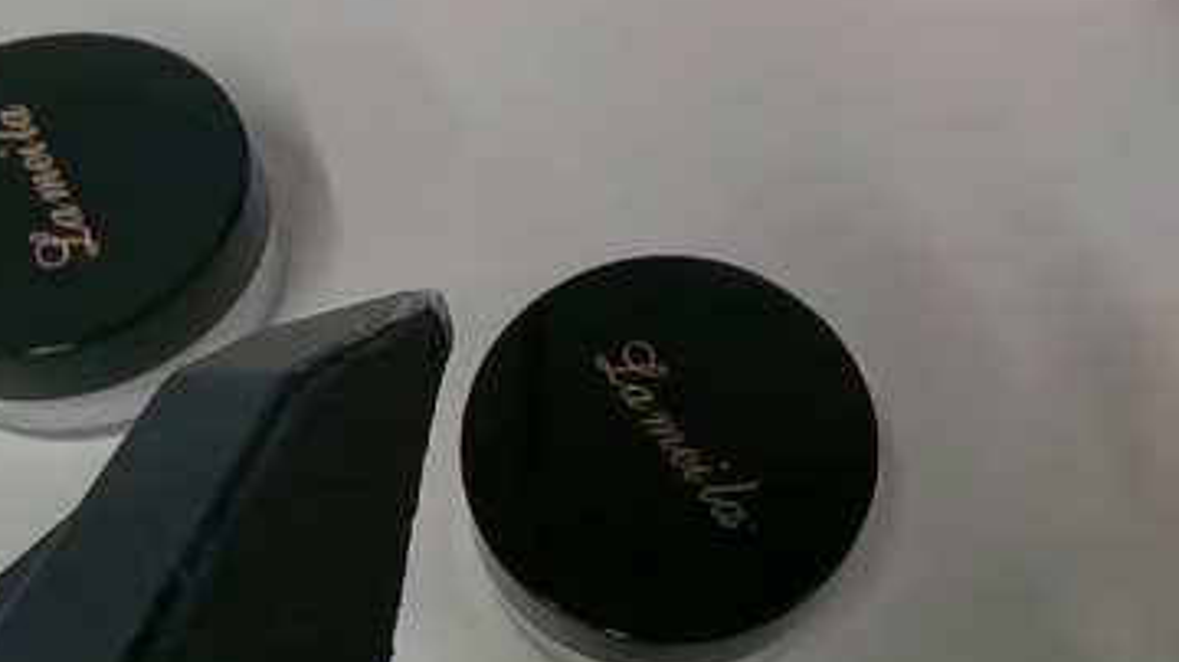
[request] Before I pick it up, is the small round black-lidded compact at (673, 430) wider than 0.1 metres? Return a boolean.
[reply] False
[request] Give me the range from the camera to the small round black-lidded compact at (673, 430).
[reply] 15.3 centimetres.
